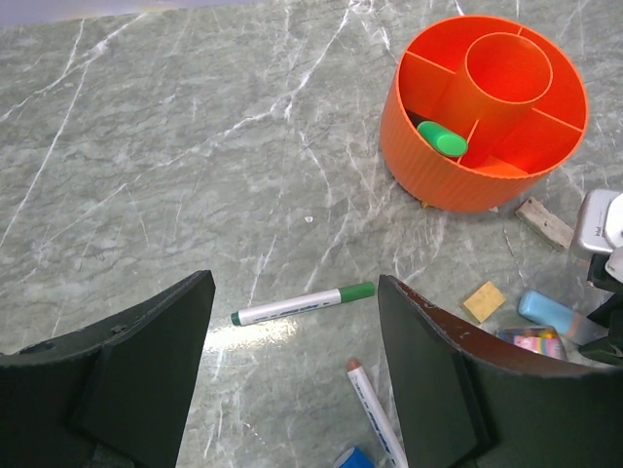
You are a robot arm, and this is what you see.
### Which has the larger depth value, the point at x=447, y=222 or the point at x=100, y=437? Tell me briefly.
The point at x=447, y=222 is further away.

### How far does the camera sit from the point at x=369, y=173? Tell me briefly.
37.0 centimeters or so.

### Calculate the distance from the point at x=447, y=222 to the point at x=93, y=165. Tell me briefly.
Estimated: 34.1 centimeters.

### Work out how far the point at x=411, y=271 is from the camera's viewpoint. Tell me briefly.
The camera is 34.1 centimeters from the point at x=411, y=271.

### Measure the straight-line distance from the point at x=411, y=271 to the point at x=130, y=156. Tell me briefly.
Somewhere around 28.7 centimeters.

